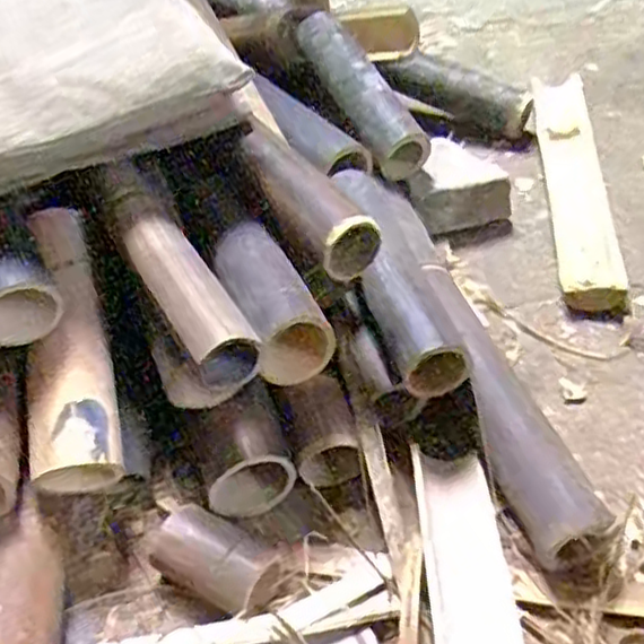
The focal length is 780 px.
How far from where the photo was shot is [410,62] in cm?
97.9

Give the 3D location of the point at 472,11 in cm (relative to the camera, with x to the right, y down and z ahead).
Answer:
(26.6, -54.6, 137.1)

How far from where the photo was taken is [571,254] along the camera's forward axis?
86.1cm

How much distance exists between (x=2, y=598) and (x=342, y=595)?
0.816 feet

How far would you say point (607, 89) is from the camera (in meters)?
1.121

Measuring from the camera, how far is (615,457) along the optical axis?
69.8 centimetres

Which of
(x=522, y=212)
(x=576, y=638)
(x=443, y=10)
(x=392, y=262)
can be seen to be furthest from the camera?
(x=443, y=10)

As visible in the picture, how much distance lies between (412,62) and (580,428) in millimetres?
512

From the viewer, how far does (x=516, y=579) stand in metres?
0.607

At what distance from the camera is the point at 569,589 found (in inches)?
23.50

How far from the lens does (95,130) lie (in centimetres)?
59.7

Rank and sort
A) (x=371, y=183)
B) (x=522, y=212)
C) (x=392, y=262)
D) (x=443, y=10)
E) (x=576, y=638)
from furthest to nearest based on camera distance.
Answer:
1. (x=443, y=10)
2. (x=522, y=212)
3. (x=371, y=183)
4. (x=392, y=262)
5. (x=576, y=638)

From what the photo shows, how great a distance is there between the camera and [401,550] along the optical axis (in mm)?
600

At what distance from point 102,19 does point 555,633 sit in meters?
0.611

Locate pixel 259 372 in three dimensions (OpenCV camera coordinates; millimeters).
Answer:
(-47, 38, 587)

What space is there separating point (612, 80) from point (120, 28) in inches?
30.86

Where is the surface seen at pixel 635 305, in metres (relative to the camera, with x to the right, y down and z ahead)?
(0.329, -0.017, 0.813)

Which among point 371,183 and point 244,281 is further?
point 371,183

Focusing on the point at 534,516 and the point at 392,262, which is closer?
the point at 534,516

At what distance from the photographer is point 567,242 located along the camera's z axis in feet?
2.895

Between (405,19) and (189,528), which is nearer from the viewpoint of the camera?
(189,528)

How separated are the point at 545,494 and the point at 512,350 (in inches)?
8.63

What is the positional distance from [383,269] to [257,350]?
0.634ft
